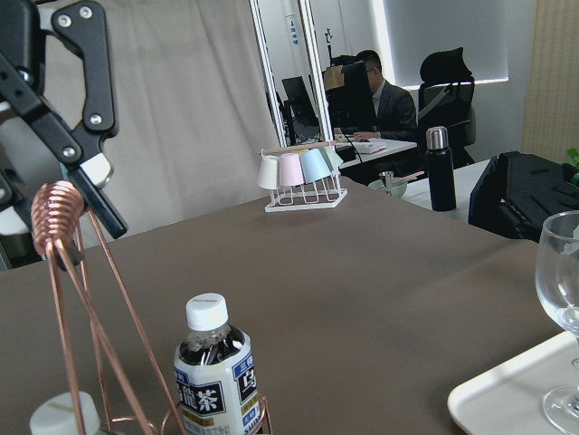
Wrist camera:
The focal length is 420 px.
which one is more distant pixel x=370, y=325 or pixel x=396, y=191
pixel x=396, y=191

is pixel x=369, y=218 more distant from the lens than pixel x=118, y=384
Yes

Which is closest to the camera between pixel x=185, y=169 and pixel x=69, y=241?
pixel x=69, y=241

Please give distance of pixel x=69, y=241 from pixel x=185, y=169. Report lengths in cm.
180.8

